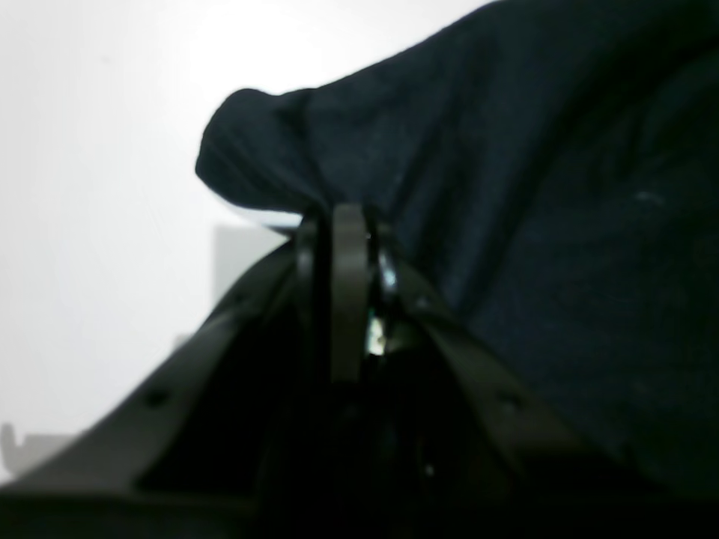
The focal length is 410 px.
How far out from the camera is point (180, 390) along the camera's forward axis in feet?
0.20

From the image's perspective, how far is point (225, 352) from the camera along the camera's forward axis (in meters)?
0.07

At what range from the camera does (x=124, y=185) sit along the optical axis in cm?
14.4

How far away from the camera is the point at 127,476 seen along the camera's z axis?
4.8cm

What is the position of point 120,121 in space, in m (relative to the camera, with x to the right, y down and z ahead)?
(-0.086, -0.053, 0.142)

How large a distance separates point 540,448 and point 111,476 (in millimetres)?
56

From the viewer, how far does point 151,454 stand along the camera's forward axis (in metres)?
0.05

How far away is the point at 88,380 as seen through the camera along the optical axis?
14.9 centimetres

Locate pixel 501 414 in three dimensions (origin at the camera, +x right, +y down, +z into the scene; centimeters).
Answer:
(2.1, 2.2, 6.2)

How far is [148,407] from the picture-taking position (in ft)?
0.19

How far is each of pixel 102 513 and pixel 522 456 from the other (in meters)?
0.05

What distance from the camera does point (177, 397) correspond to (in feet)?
0.20

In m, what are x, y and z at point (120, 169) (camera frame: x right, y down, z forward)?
(-0.087, -0.036, 0.143)

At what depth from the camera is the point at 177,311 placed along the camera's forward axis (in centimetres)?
14.7
